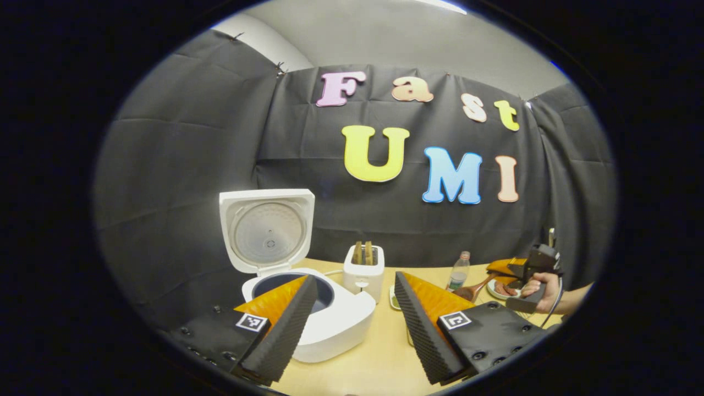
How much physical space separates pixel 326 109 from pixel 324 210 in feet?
2.18

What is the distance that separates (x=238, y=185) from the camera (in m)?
0.79

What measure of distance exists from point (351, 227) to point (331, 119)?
2.278 ft

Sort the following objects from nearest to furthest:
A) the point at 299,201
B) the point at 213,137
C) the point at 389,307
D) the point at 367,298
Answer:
the point at 367,298 → the point at 299,201 → the point at 389,307 → the point at 213,137

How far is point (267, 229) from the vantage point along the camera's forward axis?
39.6 centimetres

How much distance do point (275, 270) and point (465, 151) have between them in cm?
108.7

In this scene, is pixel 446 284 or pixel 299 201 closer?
pixel 299 201

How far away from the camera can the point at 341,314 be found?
11.05 inches

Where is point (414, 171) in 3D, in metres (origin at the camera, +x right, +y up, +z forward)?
(0.318, 0.167, 0.855)

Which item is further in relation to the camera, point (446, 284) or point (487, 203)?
point (487, 203)

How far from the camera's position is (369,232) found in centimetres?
90.2

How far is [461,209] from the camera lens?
0.82 metres

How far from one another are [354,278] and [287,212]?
30.8 cm

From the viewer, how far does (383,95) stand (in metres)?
0.85

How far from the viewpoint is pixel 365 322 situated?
27.6cm

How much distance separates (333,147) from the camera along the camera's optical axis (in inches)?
35.59

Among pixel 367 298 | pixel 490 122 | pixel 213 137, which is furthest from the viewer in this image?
pixel 490 122

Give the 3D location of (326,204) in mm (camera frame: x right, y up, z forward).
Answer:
(-143, -24, 918)

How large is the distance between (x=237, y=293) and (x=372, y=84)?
161.8 centimetres

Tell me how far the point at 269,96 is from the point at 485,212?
5.246ft

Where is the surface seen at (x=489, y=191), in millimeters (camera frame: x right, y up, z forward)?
(791, 57, 791)

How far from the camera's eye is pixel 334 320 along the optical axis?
260mm

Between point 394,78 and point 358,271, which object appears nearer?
point 358,271
